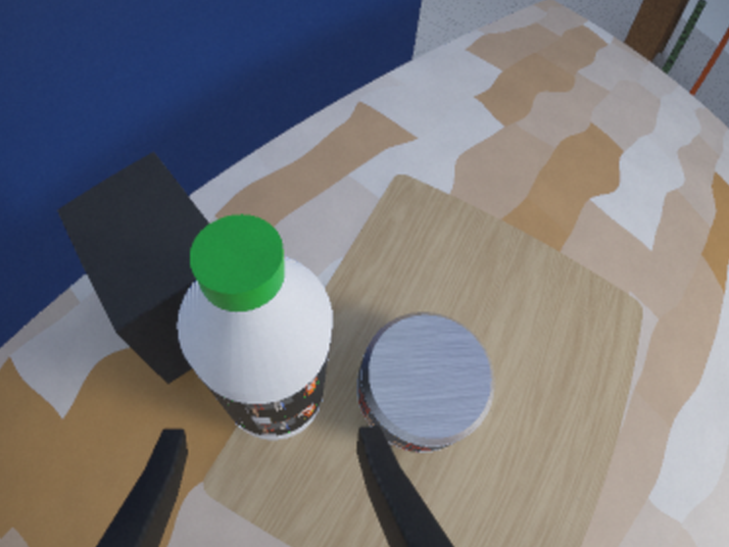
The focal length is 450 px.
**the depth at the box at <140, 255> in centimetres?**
21.3

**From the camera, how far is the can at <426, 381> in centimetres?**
25.8

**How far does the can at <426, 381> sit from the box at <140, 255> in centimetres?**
17.6

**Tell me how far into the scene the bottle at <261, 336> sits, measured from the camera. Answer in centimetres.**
15.1

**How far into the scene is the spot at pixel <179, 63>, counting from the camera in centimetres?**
54.1

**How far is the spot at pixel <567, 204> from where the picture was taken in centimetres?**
39.6

